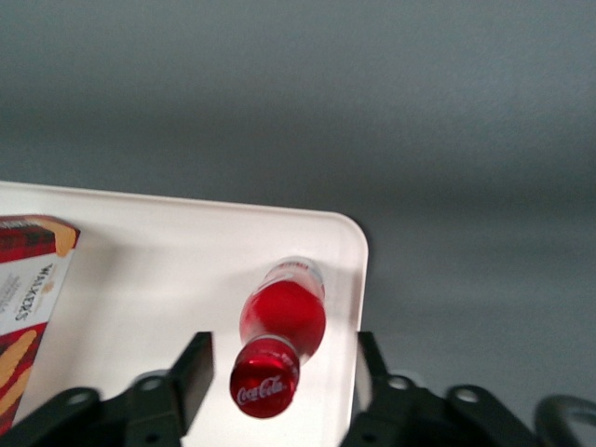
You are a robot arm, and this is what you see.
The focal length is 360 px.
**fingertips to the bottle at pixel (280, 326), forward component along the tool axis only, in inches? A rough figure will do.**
1 in

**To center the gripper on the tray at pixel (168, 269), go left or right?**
left

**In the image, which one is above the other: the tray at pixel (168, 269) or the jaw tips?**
the tray at pixel (168, 269)

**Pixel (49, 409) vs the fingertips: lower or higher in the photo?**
lower

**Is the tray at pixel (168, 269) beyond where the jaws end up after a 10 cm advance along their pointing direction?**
yes

